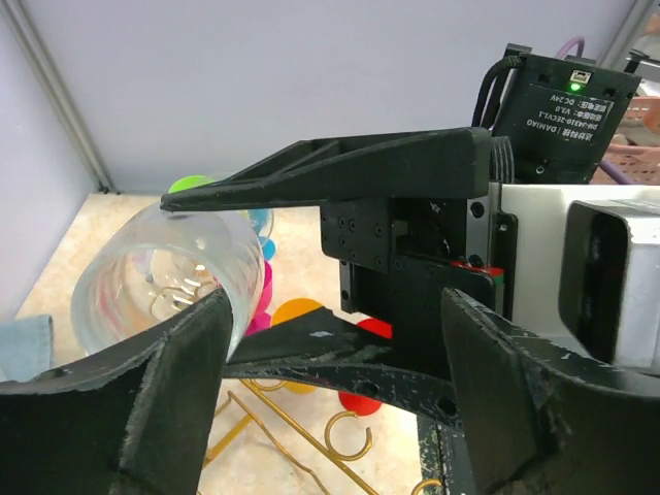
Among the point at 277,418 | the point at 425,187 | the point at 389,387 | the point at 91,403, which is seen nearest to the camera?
the point at 91,403

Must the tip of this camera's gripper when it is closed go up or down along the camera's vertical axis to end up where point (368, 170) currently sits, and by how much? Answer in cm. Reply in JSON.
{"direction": "up", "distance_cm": 4.6}

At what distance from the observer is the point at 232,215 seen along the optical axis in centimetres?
19.1

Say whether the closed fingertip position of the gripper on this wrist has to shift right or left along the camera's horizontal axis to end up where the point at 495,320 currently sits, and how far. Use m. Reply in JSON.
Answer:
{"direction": "right", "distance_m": 0.043}

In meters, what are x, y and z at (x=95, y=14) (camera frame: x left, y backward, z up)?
(0.412, -0.685, 0.401)

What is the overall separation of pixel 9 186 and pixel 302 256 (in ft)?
1.760

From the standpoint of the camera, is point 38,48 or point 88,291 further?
point 38,48

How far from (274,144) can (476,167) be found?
805 mm

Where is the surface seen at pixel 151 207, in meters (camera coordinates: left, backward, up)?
(0.079, -0.172, 0.017)

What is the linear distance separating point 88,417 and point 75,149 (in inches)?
38.83

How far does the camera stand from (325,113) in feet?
2.702

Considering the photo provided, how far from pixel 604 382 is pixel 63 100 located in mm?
975

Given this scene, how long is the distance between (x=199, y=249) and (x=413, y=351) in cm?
9.8

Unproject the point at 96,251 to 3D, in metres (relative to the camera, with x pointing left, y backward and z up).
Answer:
(0.485, -0.812, -0.006)

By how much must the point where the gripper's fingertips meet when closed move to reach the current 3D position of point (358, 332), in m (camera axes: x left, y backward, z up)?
(-0.010, -0.042, -0.021)

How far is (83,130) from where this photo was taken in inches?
33.43

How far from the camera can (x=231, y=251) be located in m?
0.168

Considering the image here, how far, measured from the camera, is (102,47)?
0.727 meters

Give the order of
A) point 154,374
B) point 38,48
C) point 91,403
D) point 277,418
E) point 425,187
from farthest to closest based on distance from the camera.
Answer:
point 38,48
point 277,418
point 425,187
point 154,374
point 91,403

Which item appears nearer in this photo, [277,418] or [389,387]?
[389,387]

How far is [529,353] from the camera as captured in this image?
0.087 m

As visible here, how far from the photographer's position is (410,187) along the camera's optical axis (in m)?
0.138

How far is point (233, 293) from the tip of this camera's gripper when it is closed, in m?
0.039

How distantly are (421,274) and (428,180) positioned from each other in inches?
1.77

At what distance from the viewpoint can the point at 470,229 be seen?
146 millimetres

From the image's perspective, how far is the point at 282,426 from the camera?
61.1cm
